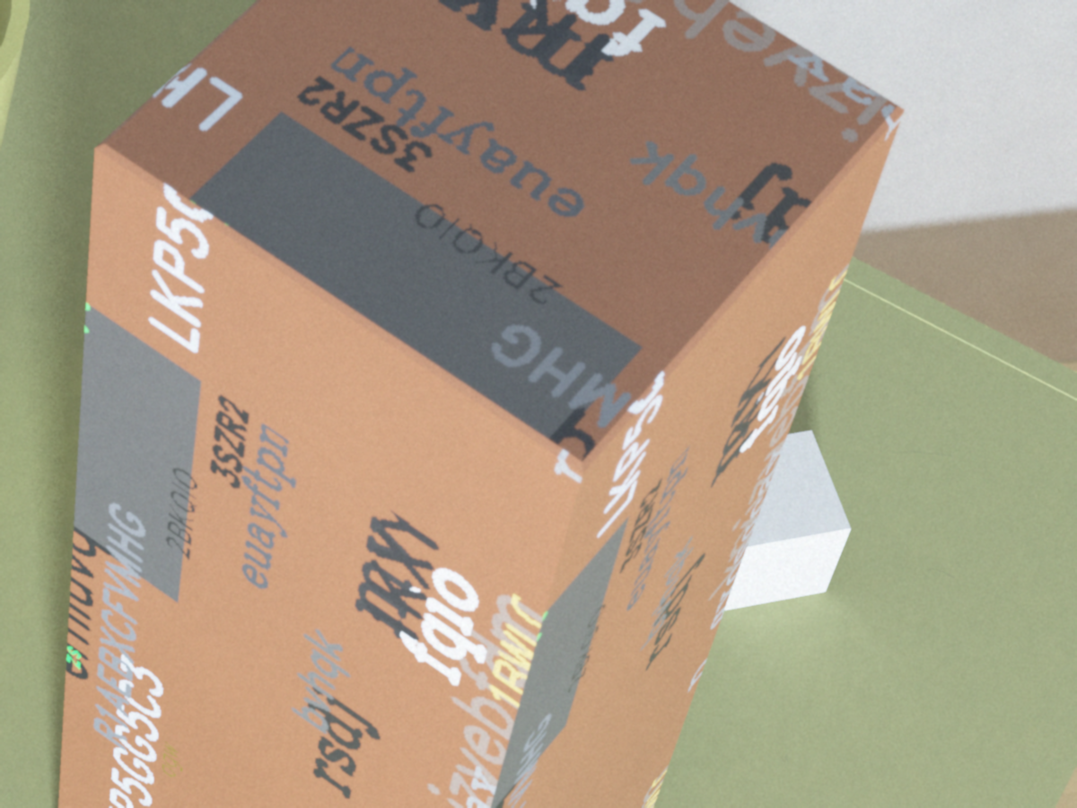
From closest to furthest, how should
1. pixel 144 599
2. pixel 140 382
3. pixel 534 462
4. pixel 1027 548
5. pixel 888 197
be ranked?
pixel 534 462
pixel 140 382
pixel 144 599
pixel 1027 548
pixel 888 197

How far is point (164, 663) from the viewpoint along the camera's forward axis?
49.8cm

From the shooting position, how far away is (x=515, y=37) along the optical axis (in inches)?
17.12

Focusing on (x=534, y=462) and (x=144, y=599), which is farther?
(x=144, y=599)

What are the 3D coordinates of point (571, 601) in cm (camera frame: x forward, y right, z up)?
(43.4, 0.4, -2.6)

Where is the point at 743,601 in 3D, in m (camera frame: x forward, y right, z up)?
(0.628, 0.038, -0.037)

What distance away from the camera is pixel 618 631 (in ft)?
1.55

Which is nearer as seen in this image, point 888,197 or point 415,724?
point 415,724

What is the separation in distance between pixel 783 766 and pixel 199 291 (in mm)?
223

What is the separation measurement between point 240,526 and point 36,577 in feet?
0.54

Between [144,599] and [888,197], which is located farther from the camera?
[888,197]

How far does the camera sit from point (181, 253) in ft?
1.38

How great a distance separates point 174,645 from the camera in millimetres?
492

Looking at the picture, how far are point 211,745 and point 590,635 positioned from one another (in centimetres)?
7.7

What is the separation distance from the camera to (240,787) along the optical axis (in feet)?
1.67

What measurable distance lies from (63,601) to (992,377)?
0.19 metres

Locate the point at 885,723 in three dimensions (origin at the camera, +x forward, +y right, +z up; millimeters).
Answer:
(620, 64, -59)

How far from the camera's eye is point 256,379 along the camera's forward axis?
0.43m

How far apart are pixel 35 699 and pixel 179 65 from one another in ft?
0.50

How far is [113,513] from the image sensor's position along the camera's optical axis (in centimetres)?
47.6

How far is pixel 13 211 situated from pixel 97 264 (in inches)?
9.06

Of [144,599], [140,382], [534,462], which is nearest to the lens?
[534,462]

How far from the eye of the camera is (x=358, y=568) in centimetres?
44.5
